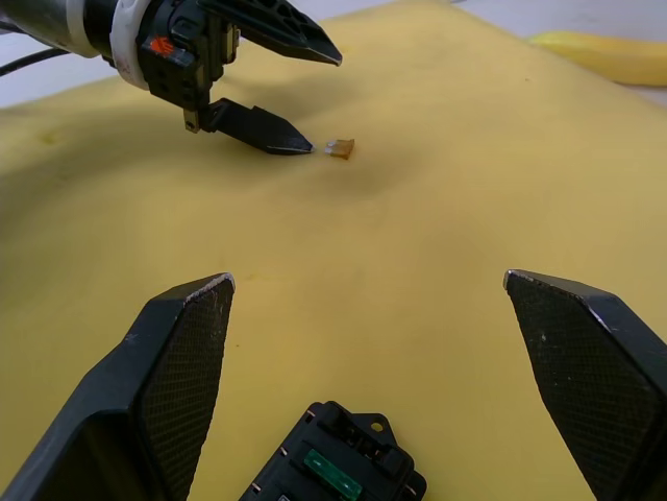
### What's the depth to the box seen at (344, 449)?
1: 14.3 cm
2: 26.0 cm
1: 14.3 cm

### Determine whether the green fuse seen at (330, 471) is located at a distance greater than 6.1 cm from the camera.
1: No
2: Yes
2: Yes

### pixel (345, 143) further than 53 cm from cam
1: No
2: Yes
1: No

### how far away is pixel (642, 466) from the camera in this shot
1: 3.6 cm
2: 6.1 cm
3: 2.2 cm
2: 6.1 cm

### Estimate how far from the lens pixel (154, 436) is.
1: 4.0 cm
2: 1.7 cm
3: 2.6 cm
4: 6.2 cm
4: 6.2 cm

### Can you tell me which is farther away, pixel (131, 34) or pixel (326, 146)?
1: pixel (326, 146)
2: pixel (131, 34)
1: pixel (326, 146)

